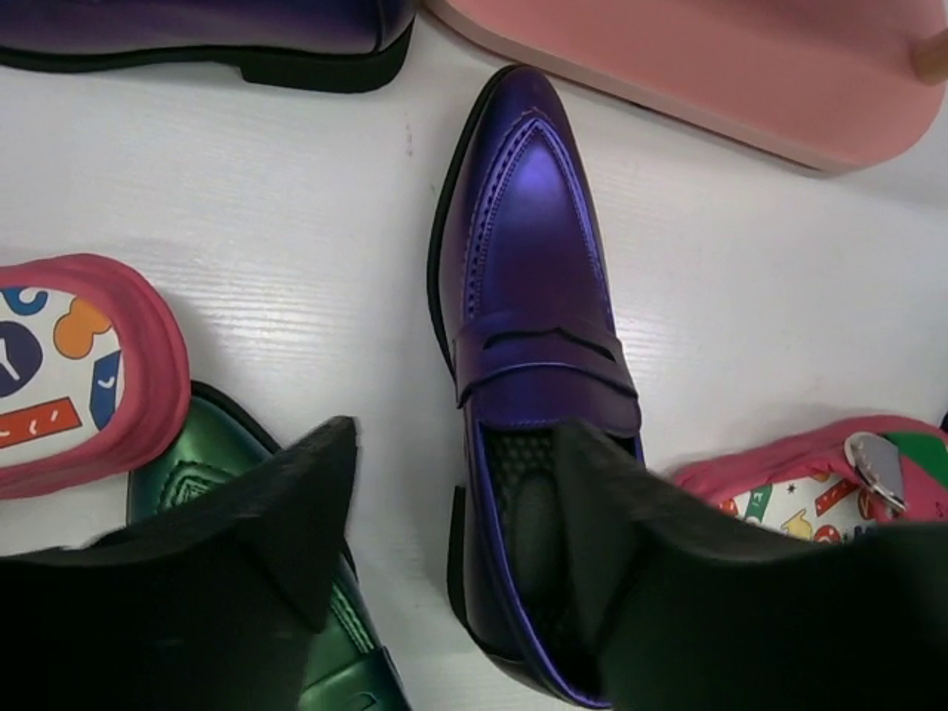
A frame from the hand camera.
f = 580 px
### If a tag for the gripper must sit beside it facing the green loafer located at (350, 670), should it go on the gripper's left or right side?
Left

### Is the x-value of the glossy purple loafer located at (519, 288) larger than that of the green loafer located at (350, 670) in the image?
Yes

